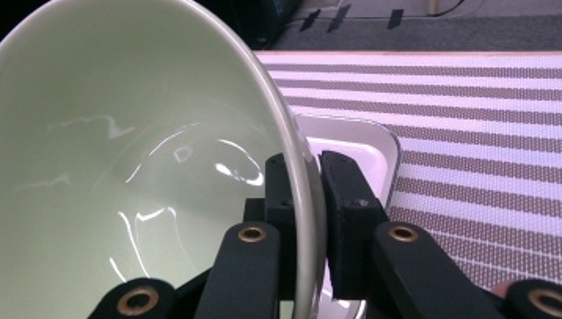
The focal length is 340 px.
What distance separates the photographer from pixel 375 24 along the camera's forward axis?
4.643ft

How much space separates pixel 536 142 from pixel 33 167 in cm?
27.9

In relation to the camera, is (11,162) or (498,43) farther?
(498,43)

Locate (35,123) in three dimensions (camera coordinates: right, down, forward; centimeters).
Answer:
(-11.6, -1.7, 15.9)

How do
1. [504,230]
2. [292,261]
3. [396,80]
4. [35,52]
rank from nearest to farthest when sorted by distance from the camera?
[292,261], [35,52], [504,230], [396,80]

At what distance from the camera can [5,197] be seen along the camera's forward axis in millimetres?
159

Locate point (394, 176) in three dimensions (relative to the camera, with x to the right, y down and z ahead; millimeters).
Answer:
(67, 10, 202)

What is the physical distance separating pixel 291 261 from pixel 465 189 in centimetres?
16.3

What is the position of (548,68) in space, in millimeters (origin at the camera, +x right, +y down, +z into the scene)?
(187, -63, 236)

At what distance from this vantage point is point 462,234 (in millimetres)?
187

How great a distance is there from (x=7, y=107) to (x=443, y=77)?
0.271 meters

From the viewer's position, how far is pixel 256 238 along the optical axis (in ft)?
0.243

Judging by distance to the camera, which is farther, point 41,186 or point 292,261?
point 41,186

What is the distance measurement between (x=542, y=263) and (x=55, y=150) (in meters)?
0.246

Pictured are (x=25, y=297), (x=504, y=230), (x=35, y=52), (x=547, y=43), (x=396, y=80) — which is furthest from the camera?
(x=547, y=43)

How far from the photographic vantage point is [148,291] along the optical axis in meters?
0.060

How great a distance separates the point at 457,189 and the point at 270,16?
1.397 meters

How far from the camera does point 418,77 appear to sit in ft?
0.871

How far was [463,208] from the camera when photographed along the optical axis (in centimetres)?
19.5

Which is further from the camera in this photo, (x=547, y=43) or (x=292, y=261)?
(x=547, y=43)

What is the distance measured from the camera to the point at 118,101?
0.531 ft

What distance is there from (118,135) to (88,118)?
16 millimetres

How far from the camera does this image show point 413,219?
199mm
